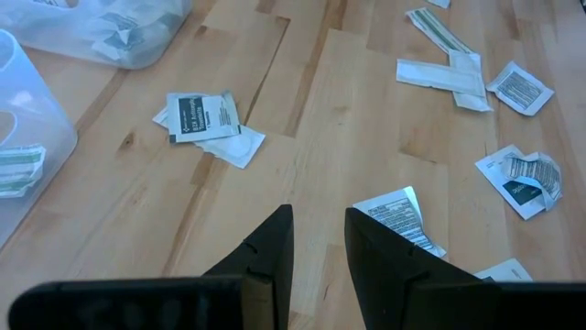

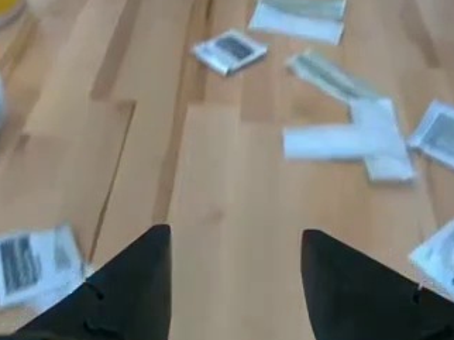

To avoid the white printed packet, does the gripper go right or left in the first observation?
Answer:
Left.
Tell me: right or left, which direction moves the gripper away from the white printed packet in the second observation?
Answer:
Left.
